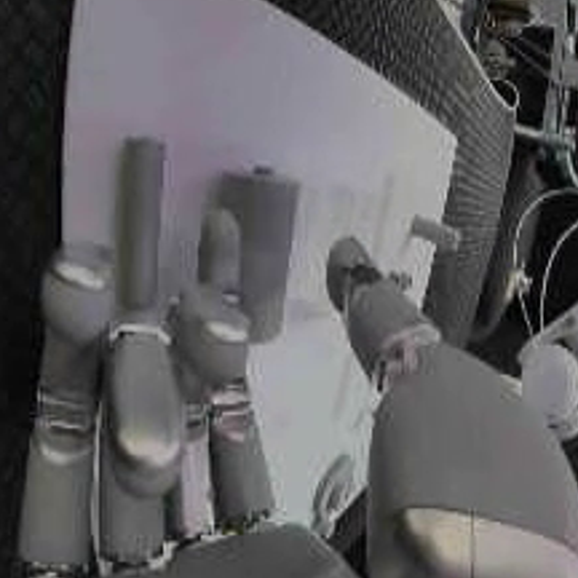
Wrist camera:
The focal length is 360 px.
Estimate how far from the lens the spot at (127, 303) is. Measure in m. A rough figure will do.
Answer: Approximately 0.13 m.
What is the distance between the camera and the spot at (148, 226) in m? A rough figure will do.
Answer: Approximately 0.12 m.
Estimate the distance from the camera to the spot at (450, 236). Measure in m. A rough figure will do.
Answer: Approximately 0.29 m.
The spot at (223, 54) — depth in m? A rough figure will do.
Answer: Approximately 0.14 m.
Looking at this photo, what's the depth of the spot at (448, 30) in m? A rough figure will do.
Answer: Approximately 0.31 m.
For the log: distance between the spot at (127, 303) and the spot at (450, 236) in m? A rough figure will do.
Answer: Approximately 0.26 m.
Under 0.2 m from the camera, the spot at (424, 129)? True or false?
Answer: False.
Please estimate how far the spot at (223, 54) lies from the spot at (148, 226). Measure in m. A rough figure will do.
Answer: Approximately 0.07 m.
